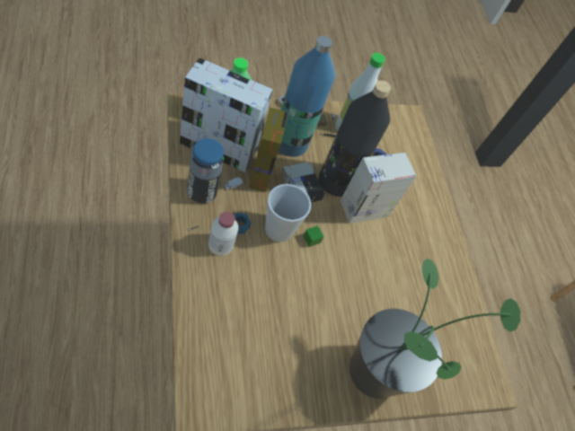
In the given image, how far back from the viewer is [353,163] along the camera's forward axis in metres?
1.191

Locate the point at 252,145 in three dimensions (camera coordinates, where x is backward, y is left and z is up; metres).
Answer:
(-1.214, 0.074, 0.149)

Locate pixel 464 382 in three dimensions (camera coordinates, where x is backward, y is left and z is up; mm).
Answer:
(-1122, -351, -329)

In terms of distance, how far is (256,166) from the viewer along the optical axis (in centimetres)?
118.8

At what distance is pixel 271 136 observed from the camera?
112.0 cm

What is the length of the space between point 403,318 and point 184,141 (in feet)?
2.011

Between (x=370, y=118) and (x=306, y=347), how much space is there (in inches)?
17.98

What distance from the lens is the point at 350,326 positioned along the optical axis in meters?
1.133

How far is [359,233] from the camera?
49.43 inches

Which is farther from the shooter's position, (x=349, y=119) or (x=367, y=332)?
(x=349, y=119)

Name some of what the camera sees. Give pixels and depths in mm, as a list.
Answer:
- nut (243,219): 1197 mm
- bottle (356,138): 1128 mm
- box (377,187): 1152 mm

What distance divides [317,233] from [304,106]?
268 millimetres

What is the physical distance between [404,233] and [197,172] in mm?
487

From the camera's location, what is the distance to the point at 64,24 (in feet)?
8.730

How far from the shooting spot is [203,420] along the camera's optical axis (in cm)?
98.1

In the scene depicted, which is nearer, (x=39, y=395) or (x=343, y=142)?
(x=343, y=142)

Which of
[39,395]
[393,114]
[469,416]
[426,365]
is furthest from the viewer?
[469,416]

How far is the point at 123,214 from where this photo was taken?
7.241ft
